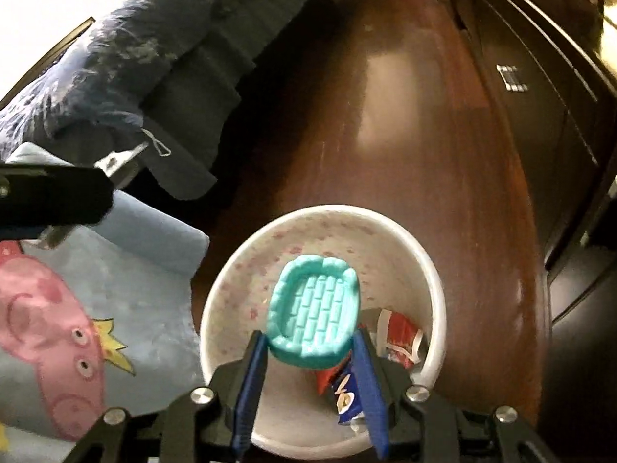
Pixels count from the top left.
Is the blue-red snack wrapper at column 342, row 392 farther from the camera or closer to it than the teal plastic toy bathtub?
farther
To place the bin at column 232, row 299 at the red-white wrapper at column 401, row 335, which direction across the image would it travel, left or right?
right
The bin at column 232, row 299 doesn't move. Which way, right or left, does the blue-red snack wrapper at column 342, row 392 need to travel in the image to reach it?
left
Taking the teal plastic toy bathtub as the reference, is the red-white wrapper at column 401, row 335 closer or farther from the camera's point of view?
farther
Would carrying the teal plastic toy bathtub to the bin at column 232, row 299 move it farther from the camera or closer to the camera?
farther
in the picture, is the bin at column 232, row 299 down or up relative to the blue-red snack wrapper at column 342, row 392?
up
